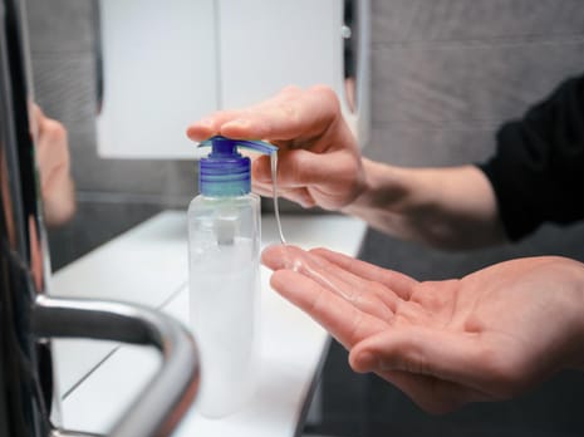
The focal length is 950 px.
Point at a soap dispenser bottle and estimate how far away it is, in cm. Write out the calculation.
Position in the image: (225, 274)
Edge pixels: (222, 415), (227, 138)
Size in pixels = √((227 - 222)² + (415 - 138)²) = 277 px
Actual size ≈ 16.8 cm
Depth = focal length × actual size / size in pixels = 950 × 16.8 / 277 = 57.6 cm
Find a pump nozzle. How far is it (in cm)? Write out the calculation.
Position in the image: (229, 166)
Edge pixels: (200, 190), (260, 141)
Size in pixels = √((260 - 200)² + (190 - 141)²) = 77 px
Actual size ≈ 4.5 cm
Depth = focal length × actual size / size in pixels = 950 × 4.5 / 77 = 55.5 cm
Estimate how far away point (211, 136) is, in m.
0.559
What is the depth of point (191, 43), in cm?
84.5
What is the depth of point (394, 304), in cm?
55.0
